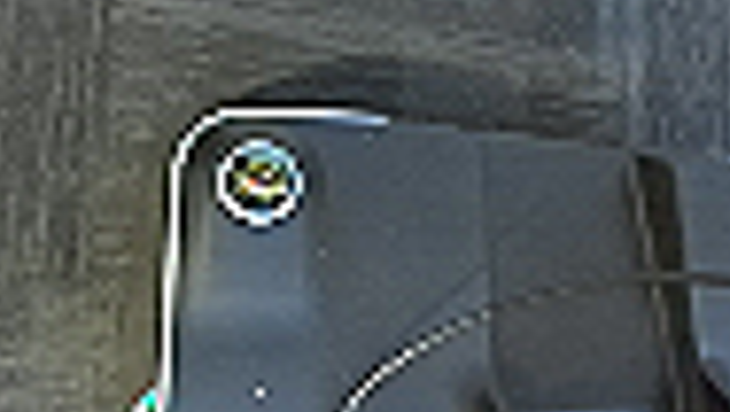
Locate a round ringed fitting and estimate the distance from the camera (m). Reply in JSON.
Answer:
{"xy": [260, 182], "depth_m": 0.479}

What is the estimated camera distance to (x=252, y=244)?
0.47 meters

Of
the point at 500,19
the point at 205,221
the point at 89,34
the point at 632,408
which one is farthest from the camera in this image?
the point at 500,19

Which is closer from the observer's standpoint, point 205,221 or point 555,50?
point 205,221

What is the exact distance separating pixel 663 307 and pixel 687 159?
0.446ft

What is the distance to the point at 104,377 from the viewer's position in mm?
686

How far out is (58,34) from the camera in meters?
0.71

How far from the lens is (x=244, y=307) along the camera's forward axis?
46.4cm

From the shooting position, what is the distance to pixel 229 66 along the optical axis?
76.1cm

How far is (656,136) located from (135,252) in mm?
673

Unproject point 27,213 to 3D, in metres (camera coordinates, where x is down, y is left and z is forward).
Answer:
(0.008, 0.315, 0.688)

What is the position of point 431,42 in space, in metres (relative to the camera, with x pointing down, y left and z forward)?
(-0.196, -0.081, 0.836)

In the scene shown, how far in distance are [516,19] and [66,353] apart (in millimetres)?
637

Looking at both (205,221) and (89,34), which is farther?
(89,34)

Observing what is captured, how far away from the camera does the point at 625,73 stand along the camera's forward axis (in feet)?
3.01

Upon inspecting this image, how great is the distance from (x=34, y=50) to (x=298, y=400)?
461 millimetres

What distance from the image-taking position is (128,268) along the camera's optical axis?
70.7 centimetres

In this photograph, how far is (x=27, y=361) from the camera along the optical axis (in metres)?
0.67
